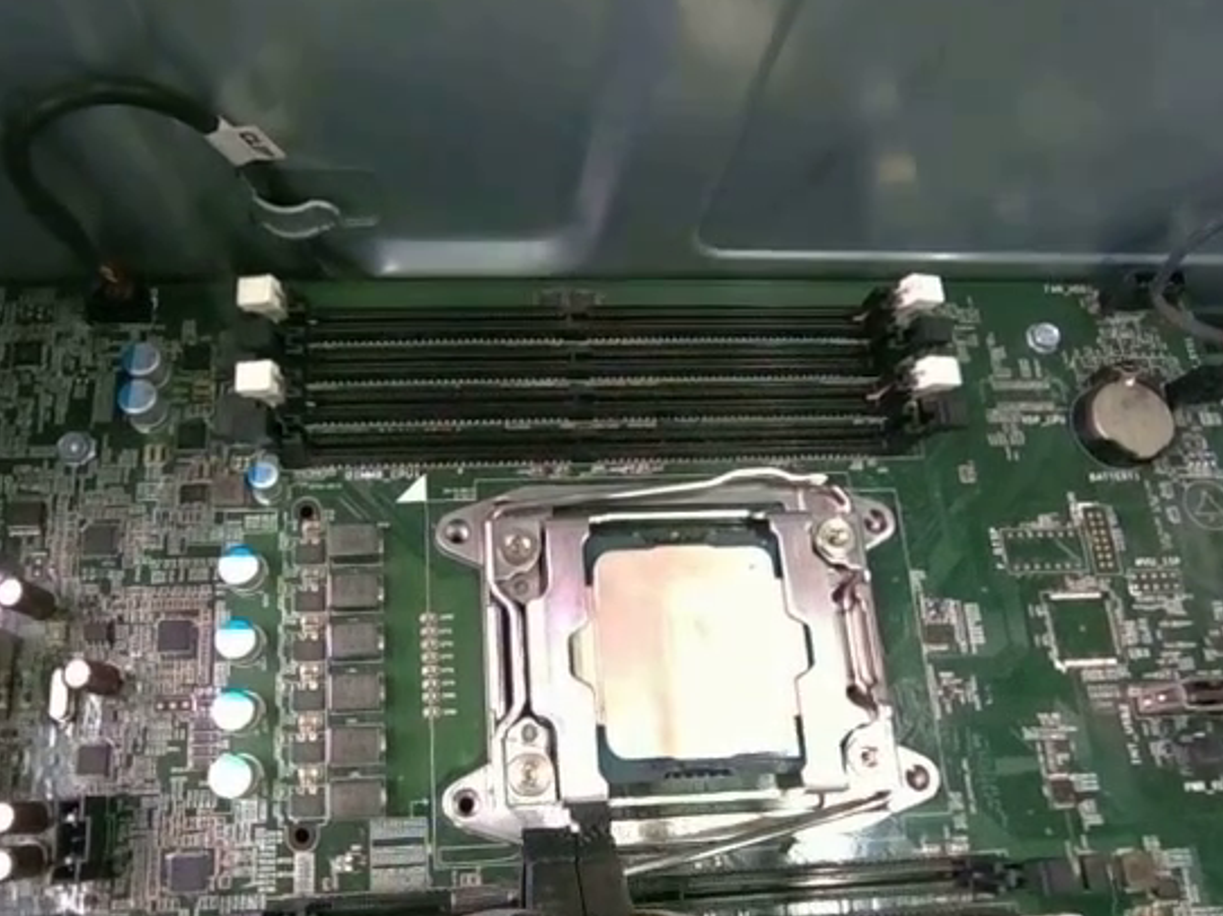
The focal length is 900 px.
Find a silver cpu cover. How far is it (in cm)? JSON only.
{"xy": [678, 626], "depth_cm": 18.4}
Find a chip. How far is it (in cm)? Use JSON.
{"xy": [186, 872], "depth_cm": 17.0}
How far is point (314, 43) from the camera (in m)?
0.150
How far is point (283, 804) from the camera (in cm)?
17.5
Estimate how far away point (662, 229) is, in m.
0.201
